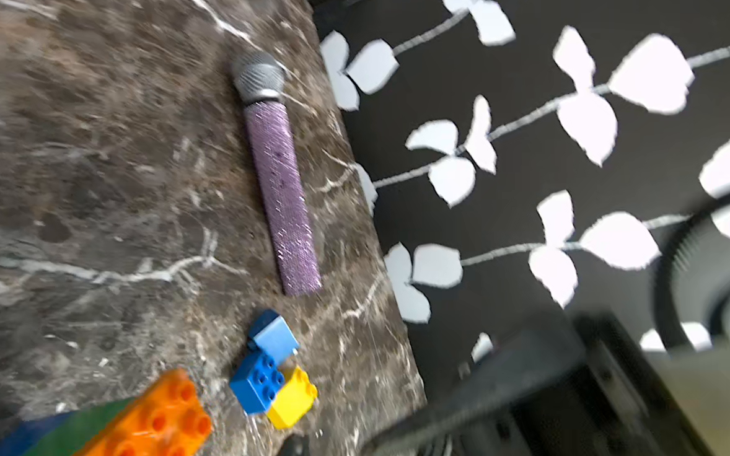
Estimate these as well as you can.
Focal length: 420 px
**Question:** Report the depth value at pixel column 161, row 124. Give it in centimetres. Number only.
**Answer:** 33.2

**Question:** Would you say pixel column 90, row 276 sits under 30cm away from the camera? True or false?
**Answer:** true

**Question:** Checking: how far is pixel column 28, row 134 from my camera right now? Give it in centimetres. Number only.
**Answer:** 23.8

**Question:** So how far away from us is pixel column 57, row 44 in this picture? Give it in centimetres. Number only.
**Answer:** 27.0

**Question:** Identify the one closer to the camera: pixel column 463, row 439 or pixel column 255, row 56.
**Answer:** pixel column 463, row 439

